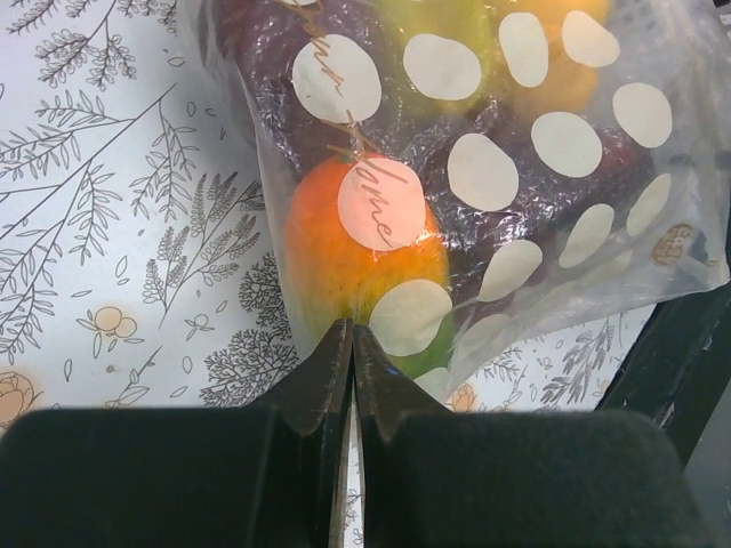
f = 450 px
Depth check: is the point at <263, 87> in front of the point at <530, 407> from the camera's point of view? (Y/N)
Y
Depth check: is the orange fruit @ <344, 240> in front of the point at <162, 514> from the camera's point of view? (Y/N)
N
Depth check: is the point at <275, 208> in front of the point at <143, 135> from the camera's point of view? (Y/N)
Y
What's the depth to the point at <115, 18>? (in meters)
About 0.183 metres
What's the camera depth reading for the point at <189, 202>? (in meters)
About 0.197 metres
